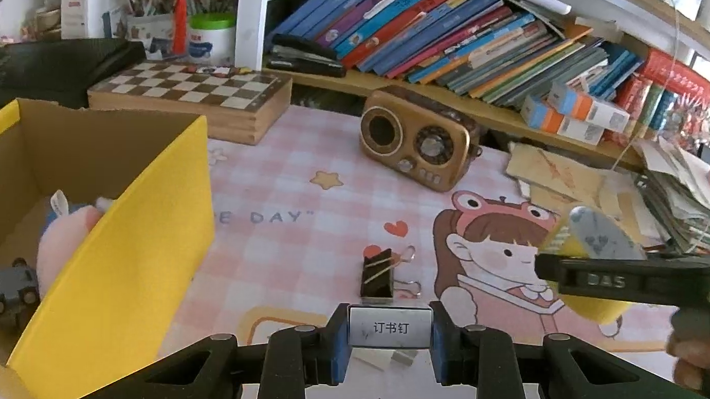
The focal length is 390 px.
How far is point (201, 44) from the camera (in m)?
0.552
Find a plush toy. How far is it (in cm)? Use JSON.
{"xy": [64, 234], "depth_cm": 18.0}
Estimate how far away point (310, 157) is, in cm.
44.6
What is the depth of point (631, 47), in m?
0.594
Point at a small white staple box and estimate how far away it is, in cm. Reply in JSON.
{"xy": [391, 327], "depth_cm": 11.7}
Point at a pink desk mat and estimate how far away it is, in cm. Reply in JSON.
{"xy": [290, 234], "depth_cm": 34.0}
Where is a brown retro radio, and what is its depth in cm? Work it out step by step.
Position in the image: (418, 147)
Edge pixels: (364, 109), (470, 162)
Size in the image = √((470 - 364)² + (162 - 109)²) = 119 px
Actual size ≈ 13.6 cm
Distance from the camera = focal length × actual size / size in the image = 390 × 13.6 / 119 = 44.6 cm
